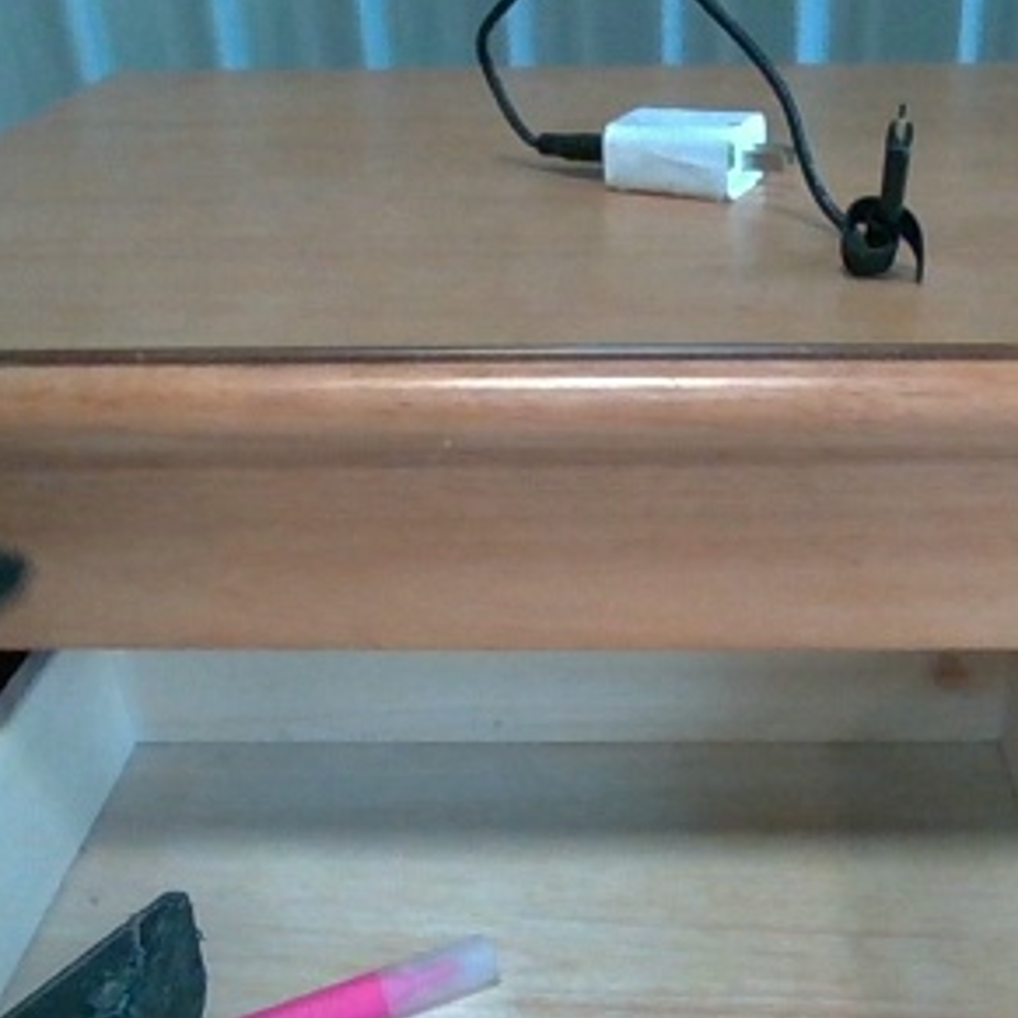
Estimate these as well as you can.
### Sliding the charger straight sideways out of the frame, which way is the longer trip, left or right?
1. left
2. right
1. left

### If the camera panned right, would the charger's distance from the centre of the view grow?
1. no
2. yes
1. no

